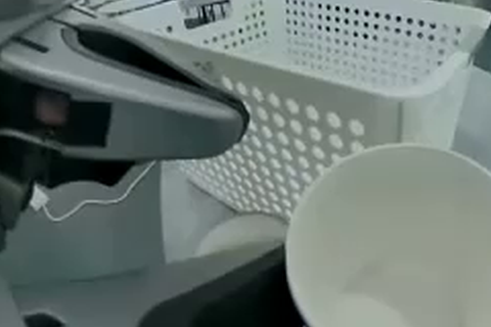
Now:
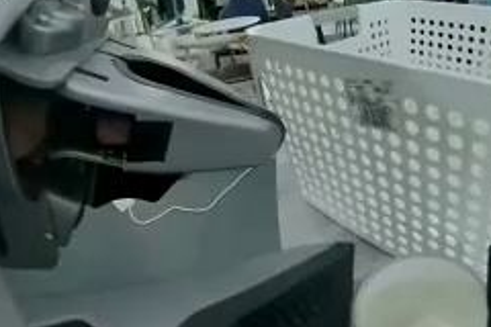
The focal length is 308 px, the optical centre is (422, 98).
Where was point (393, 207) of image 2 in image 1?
[241, 173]
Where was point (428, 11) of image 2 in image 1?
out of view
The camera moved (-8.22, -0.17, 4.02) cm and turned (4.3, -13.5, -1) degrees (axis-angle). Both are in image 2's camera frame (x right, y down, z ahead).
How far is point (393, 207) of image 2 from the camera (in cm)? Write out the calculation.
Same point in image 1: (241, 173)
Lens distortion: too large to triangulate
Depth ≈ 25.1 cm
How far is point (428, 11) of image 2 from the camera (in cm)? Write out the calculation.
Same point in image 1: out of view, so can't triangulate
Depth ≈ 43.4 cm
